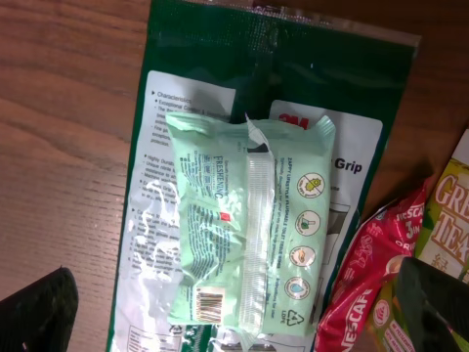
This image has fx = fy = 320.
Q: Estimate the distance from the fingertips to the packet at pixel (383, 243). Roughly is fine. Say it as you would aloud.
A: Eleven centimetres
Q: Would a 10 centimetres advance of the TCP along its approach vector fall short of the small light green pack at pixel (253, 165)?
A: No
Q: Looking through the wrist camera, do I go up or down to face the small light green pack at pixel (253, 165) head-on?
A: Up
Q: Relative to my fingertips, how far to the side is the small light green pack at pixel (253, 165)? Roughly is fine. Say it as you would aloud.
A: Right one centimetre
